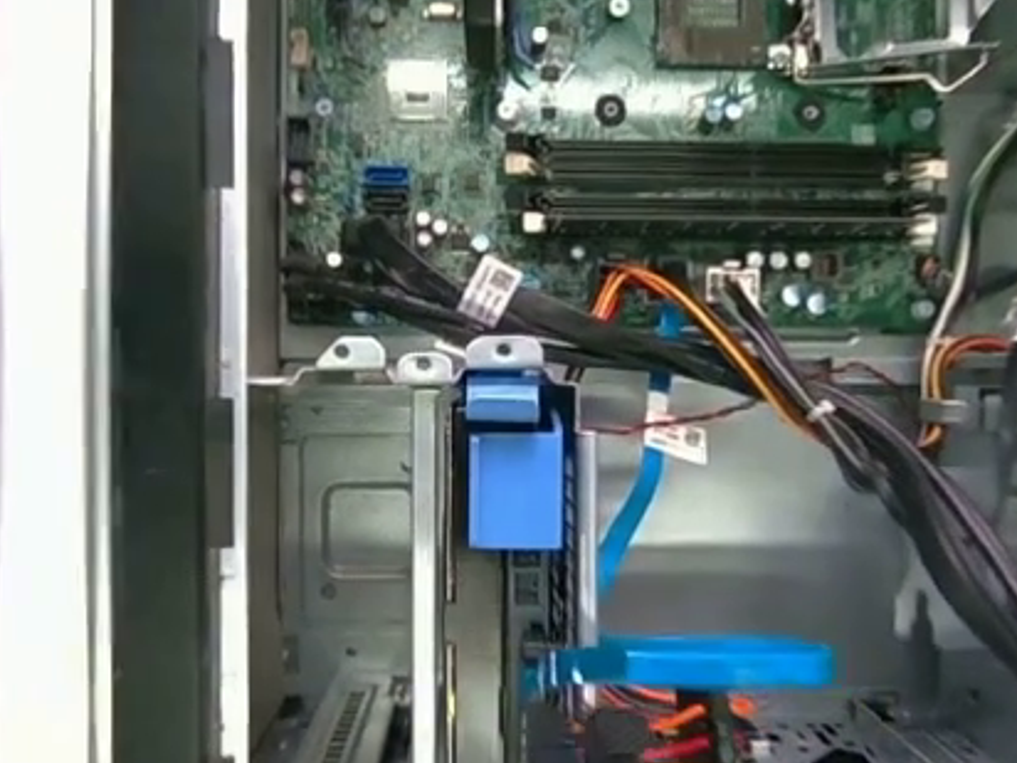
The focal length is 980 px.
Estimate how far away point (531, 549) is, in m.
0.225
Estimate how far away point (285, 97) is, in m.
0.355
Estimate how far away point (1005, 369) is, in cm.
30.4
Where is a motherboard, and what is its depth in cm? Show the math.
Position in the image: (561, 28)
Edges: (288, 49), (903, 54)
Size in the image = √((903 − 288)² + (54 − 49)²) = 615 px
Physical size ≈ 22.2 cm
Distance = focal length × physical size / size in the image = 980 × 22.2 / 615 = 35.4 cm
